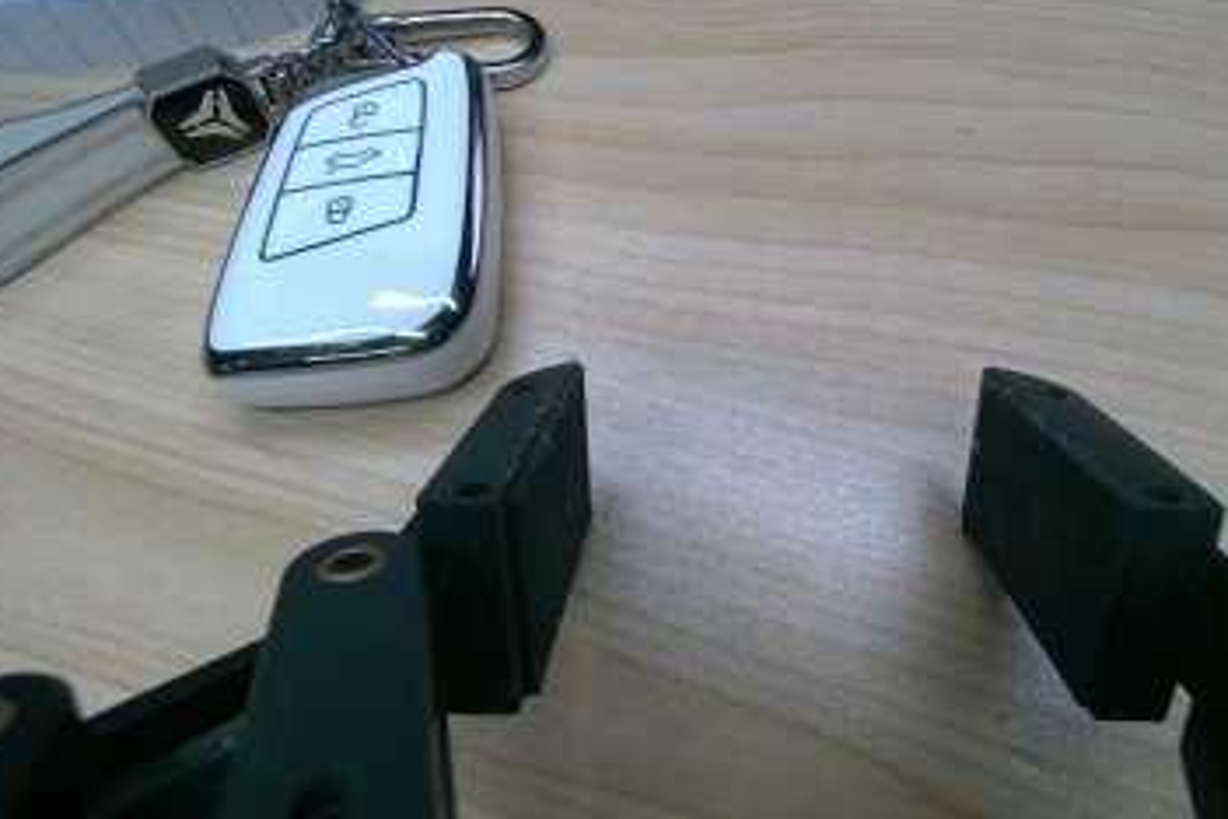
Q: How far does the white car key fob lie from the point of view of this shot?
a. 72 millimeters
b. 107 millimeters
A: b. 107 millimeters
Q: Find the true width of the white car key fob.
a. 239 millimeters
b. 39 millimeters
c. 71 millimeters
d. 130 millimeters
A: b. 39 millimeters
